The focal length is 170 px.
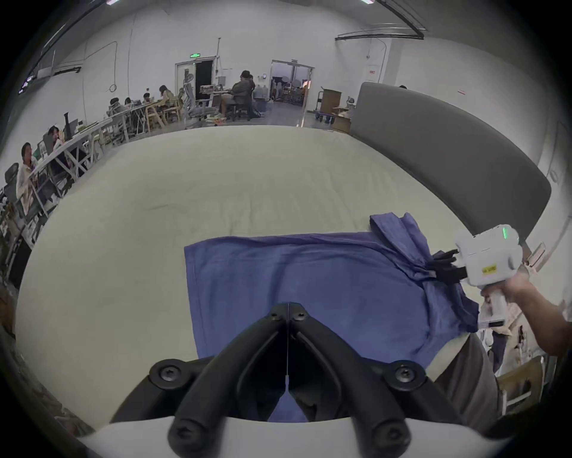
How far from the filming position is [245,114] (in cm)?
363.6

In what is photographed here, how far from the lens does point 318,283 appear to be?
0.906 ft

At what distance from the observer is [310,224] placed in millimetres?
382

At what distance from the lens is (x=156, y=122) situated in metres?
2.92

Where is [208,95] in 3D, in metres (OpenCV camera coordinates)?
(-1.783, -3.093, 2.837)

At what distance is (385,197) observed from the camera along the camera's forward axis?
537 mm

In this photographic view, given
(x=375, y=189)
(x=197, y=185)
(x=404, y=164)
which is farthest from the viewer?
(x=404, y=164)

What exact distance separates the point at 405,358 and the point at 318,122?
5.71 meters

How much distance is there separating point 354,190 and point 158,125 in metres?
5.02

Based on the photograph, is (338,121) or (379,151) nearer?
(379,151)

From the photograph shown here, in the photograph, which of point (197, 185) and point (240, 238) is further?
point (197, 185)

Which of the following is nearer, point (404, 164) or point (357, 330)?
point (357, 330)

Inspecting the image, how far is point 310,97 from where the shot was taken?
5.75m

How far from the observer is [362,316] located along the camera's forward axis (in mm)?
239

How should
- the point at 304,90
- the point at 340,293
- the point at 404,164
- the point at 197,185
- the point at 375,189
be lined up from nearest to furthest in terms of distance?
1. the point at 340,293
2. the point at 197,185
3. the point at 375,189
4. the point at 404,164
5. the point at 304,90

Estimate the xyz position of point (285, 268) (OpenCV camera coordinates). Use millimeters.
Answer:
(-2, 67, 290)

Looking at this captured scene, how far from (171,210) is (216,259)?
210mm

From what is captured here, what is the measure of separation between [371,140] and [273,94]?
258.88 inches

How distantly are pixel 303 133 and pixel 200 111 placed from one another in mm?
2690

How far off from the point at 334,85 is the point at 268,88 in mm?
2969

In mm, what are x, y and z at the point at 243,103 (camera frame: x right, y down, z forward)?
(-1016, -2985, 3227)

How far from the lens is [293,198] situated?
446 mm

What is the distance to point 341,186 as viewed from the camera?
0.54 m
